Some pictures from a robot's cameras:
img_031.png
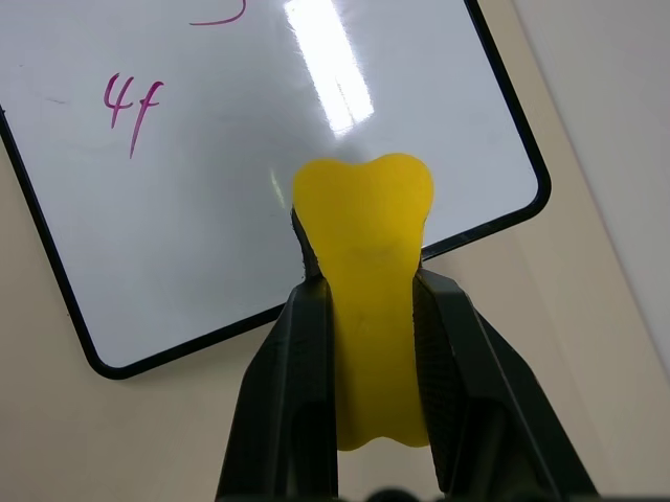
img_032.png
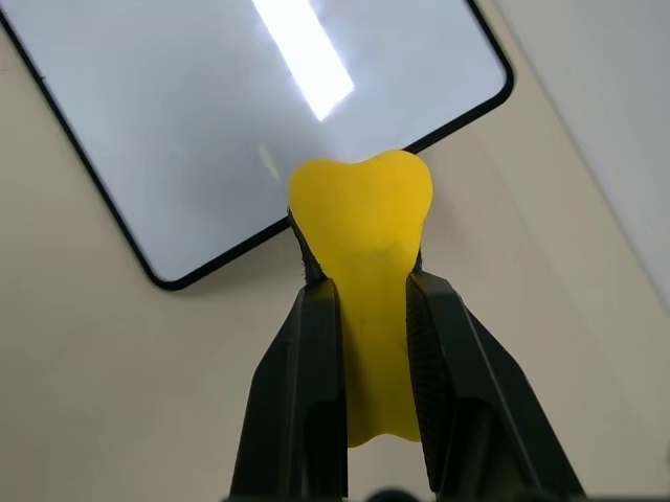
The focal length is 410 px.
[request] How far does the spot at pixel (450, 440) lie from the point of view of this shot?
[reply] Around 6.5 cm.
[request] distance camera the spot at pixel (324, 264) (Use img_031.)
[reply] Around 8.8 cm.
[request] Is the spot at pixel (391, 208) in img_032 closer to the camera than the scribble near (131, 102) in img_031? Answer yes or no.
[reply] Yes.
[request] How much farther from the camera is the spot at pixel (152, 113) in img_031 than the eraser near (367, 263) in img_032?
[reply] 7.1 cm.
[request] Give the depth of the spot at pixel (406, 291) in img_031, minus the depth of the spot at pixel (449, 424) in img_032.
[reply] 2.5 cm.
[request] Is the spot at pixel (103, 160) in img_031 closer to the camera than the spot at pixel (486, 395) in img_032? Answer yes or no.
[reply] No.
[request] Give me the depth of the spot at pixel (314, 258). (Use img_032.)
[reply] Around 9.9 cm.
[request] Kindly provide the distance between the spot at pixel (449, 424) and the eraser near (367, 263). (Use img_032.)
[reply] Around 4.1 cm.
